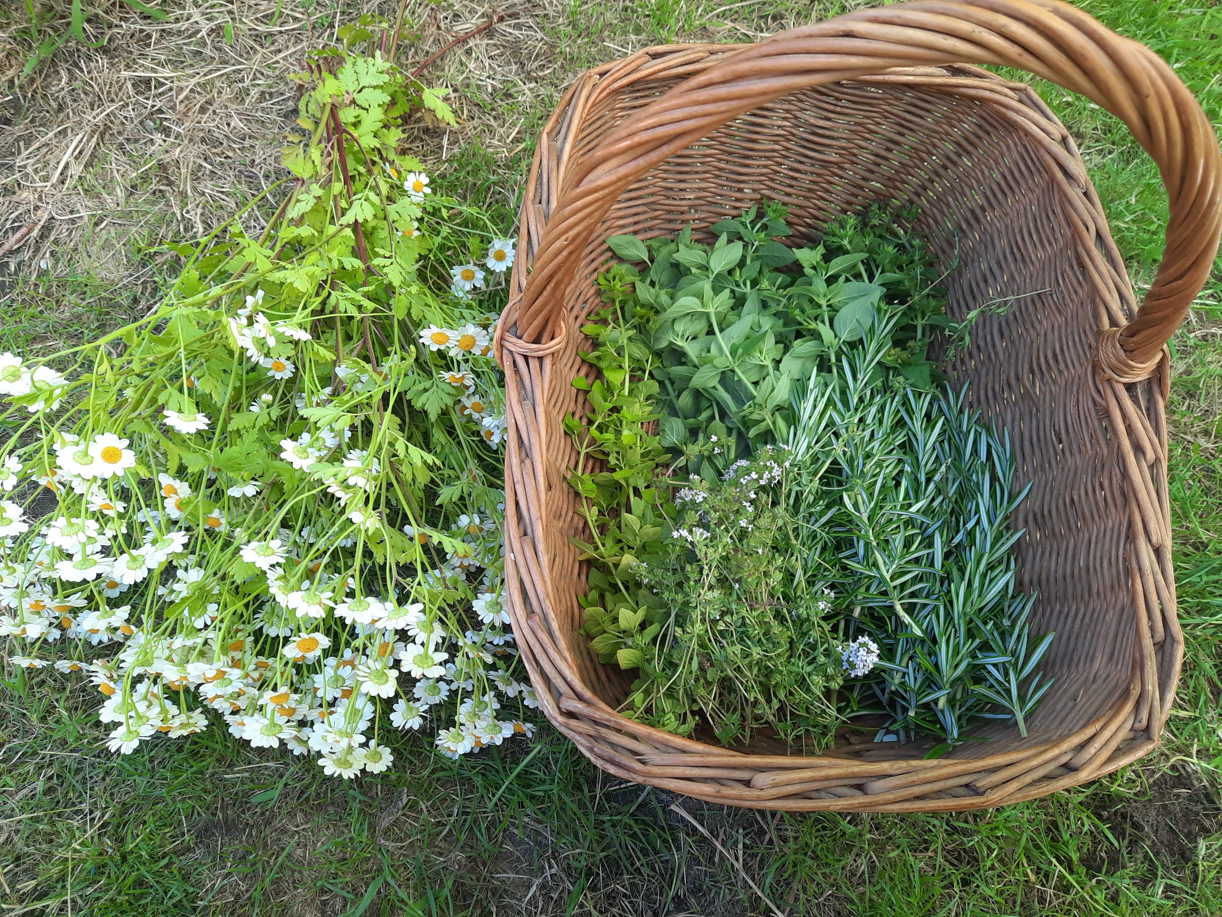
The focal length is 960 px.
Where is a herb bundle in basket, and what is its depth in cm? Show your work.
Location: (795, 491)
Edge pixels: (688, 230), (886, 736)
Span in pixels = sqrt((886 - 688)**2 + (736 - 230)**2) = 543 px
True span ~ 26.0 cm
Depth = focal length * true span / span in pixels = 960 * 26.0 / 543 = 46.0 cm
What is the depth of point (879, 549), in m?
0.440
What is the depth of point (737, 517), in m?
0.405
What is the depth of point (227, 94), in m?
0.635
